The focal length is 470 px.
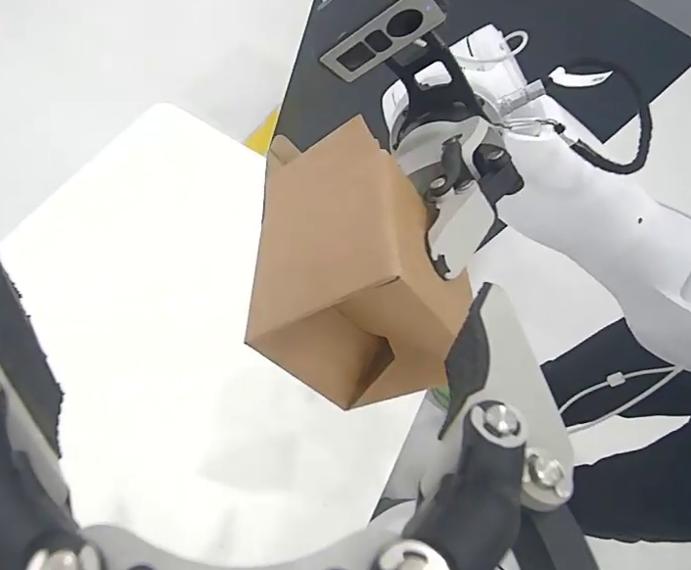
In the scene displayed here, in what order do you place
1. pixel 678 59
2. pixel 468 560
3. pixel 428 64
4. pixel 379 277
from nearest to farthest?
pixel 468 560, pixel 379 277, pixel 428 64, pixel 678 59

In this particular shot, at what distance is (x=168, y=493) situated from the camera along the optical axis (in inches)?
20.17

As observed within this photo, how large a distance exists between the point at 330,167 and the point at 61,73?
5.784 feet

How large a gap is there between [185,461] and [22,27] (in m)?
1.875

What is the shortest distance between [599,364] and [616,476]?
0.632ft

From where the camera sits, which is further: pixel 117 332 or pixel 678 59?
pixel 678 59

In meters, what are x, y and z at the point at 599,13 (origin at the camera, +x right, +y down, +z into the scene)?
(0.469, -0.503, 0.931)

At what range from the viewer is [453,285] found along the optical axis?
0.751 ft

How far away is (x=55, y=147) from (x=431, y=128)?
1515 millimetres

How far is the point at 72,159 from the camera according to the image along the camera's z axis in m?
1.385

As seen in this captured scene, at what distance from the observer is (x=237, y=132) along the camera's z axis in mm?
1672

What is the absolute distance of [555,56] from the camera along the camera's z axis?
1018 mm

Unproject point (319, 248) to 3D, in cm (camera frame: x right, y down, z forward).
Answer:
(-1.2, -1.8, 22.7)

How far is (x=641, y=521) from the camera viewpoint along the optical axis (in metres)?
0.866

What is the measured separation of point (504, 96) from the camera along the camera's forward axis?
0.352 m

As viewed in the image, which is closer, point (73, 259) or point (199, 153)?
point (73, 259)

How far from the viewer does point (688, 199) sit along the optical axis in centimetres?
229.7

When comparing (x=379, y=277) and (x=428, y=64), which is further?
(x=428, y=64)

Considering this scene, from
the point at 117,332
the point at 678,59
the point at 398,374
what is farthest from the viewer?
the point at 678,59

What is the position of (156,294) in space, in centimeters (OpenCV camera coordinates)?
(-25.4, 1.4, 60.5)

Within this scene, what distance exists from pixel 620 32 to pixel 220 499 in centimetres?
105.1

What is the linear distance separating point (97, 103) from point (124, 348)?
1336mm

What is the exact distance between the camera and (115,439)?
20.26 inches
